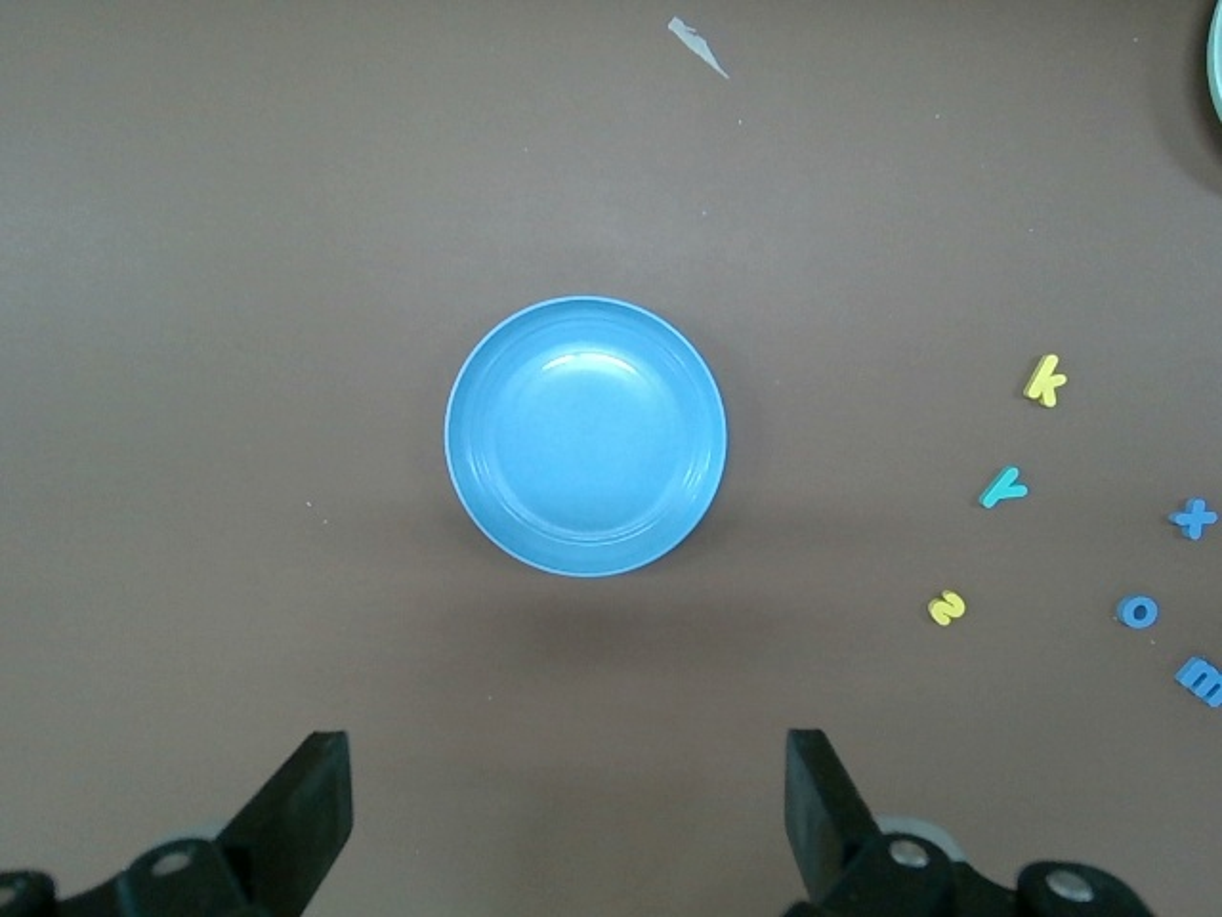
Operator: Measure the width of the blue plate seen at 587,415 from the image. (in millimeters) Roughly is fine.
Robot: ~198 mm.
